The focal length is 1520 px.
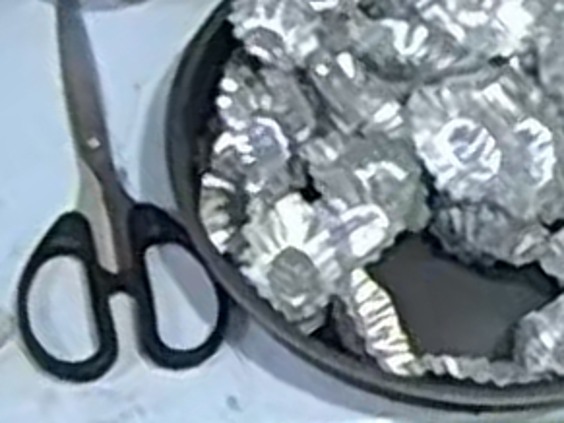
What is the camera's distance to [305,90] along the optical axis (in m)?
0.588

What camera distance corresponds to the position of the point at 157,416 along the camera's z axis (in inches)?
20.73

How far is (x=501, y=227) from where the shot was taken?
0.565 m

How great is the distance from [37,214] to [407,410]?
0.157 meters

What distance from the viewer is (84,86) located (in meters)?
0.609

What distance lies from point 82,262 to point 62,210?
0.078 ft

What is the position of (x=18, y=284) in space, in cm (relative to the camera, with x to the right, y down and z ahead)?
(-9.7, 2.7, 55.7)

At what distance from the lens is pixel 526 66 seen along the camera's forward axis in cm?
59.2

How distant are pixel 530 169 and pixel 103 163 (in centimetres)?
16.1

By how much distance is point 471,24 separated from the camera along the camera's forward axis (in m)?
0.600

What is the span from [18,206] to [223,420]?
0.119 meters

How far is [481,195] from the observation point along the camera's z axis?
0.570 meters

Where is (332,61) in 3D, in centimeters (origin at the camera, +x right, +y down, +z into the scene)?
(1.9, -5.8, 59.2)

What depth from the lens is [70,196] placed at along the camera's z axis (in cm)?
57.6

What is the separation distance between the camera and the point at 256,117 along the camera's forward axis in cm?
58.4

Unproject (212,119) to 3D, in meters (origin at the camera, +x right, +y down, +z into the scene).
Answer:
(-0.027, -0.035, 0.586)

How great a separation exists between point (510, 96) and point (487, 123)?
1.5cm
